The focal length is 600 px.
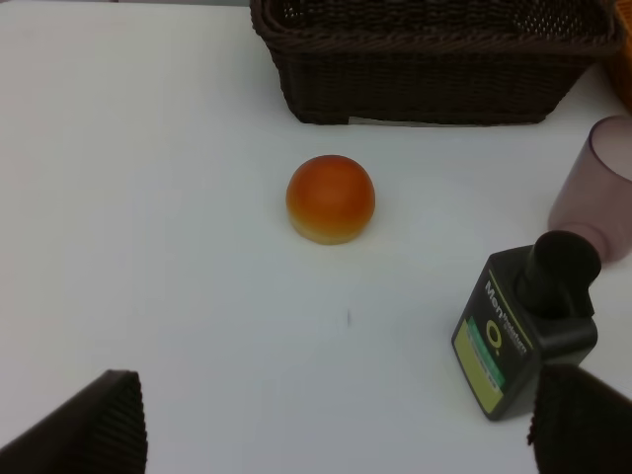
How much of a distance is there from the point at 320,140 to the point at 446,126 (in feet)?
0.38

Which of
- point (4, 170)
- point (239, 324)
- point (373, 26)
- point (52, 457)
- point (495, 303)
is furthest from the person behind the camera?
point (373, 26)

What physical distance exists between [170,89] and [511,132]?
31.0cm

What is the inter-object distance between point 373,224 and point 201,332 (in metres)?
0.15

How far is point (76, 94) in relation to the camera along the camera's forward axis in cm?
54.0

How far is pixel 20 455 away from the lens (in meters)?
0.09

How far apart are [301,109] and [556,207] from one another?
0.22 metres

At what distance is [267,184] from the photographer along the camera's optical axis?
1.595 feet

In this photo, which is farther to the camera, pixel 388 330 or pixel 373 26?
pixel 373 26

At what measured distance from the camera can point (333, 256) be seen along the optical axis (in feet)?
1.46

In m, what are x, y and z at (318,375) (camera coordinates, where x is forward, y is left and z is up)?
(0.388, 0.002, -0.088)

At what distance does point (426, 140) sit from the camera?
52.5 cm

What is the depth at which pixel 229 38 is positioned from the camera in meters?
0.60

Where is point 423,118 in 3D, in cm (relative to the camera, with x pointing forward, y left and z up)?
(51.7, -8.7, 10.5)

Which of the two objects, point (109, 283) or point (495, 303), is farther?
point (109, 283)

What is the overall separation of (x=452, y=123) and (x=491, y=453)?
0.28m

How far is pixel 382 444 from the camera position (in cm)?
36.3

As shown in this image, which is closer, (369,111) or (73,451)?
(73,451)

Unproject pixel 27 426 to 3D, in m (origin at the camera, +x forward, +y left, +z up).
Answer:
(0.359, 0.175, -0.110)

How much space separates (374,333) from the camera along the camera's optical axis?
40.8cm

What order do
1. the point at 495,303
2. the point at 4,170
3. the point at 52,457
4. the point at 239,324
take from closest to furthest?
the point at 52,457 < the point at 495,303 < the point at 239,324 < the point at 4,170

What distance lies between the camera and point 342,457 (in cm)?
35.7

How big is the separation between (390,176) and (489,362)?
0.638 ft
